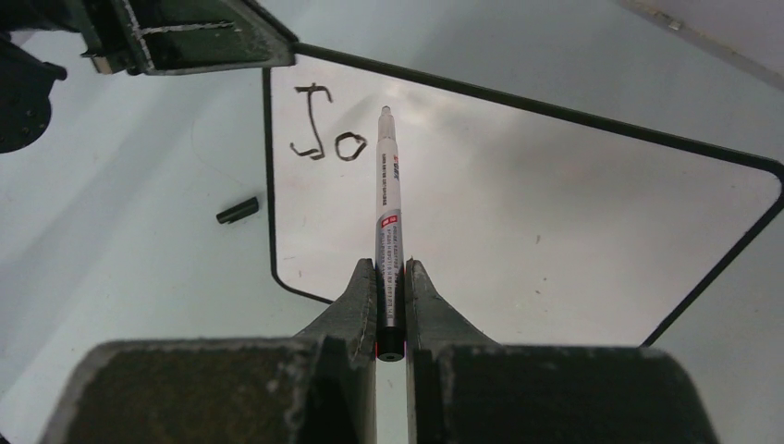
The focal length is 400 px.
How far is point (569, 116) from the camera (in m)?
0.21
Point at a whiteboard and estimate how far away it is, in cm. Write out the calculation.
Position in the image: (575, 221)
Endpoints: (268, 161), (718, 269)
Apparent span = √((718 − 268)² + (269 − 161)²) = 463 px
Actual span ≈ 29.7 cm
Depth = focal length × actual span ÷ apparent span = 400 × 29.7 ÷ 463 = 25.7 cm
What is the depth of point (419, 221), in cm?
27.6
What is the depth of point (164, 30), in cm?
21.6
